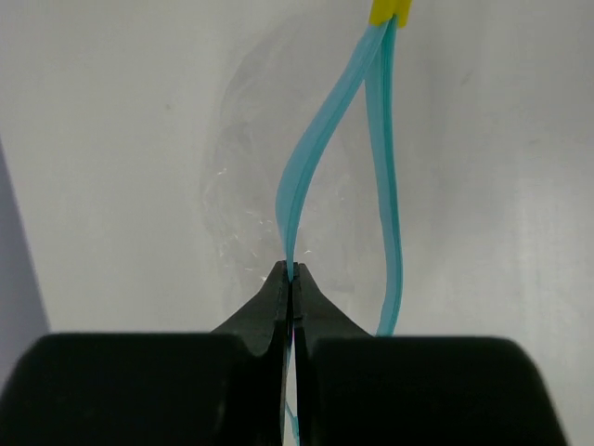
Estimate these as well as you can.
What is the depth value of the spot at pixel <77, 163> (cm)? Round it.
35 cm from the camera.
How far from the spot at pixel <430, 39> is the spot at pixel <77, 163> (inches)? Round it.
My estimate is 13 in.
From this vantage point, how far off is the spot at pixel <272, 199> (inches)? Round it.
11 in from the camera.
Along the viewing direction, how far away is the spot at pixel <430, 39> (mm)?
205 mm or so.
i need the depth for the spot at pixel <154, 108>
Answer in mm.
298 mm, roughly.
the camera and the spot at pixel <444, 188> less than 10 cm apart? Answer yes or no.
no
